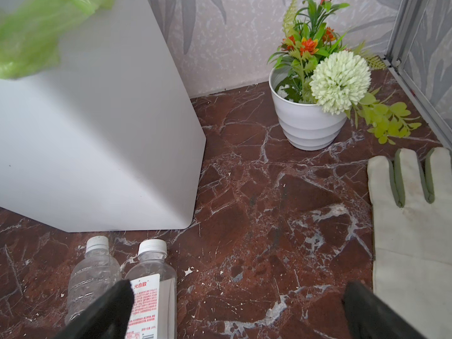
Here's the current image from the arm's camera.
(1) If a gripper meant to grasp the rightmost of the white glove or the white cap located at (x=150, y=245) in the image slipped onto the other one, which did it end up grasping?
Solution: the white cap
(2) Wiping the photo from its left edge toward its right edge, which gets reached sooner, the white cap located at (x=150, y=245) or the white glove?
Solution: the white cap
